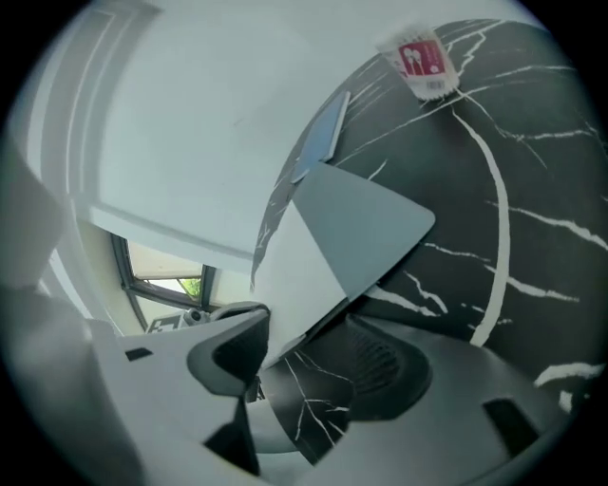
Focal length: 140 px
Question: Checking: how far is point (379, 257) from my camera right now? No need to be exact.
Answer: 0.10 meters

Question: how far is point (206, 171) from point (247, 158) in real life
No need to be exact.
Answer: 0.18 meters

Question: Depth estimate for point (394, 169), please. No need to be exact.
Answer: 0.10 meters

